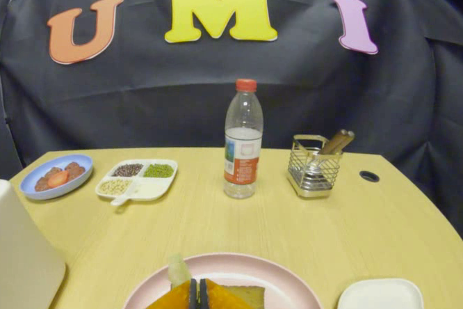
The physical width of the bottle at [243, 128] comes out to 2.4 inches.
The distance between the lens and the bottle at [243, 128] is 13.8 inches.
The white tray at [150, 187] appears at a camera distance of 17.6 inches.
